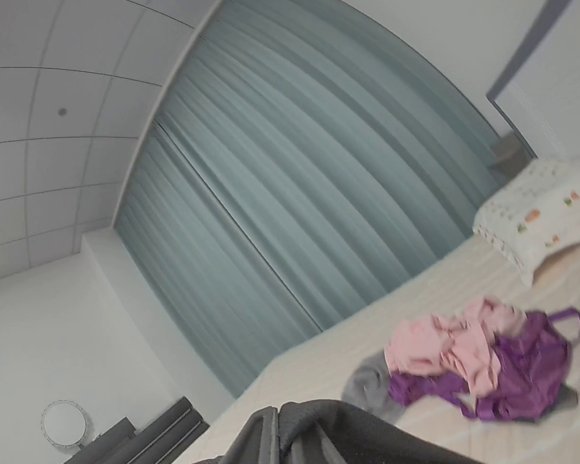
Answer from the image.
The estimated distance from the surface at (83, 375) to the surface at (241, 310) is 1.97 meters.
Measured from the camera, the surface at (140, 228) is 2.68 meters away.
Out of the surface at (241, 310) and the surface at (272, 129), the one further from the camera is the surface at (241, 310).
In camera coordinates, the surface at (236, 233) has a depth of 2.03 meters.
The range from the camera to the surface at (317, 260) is 1.75 meters.
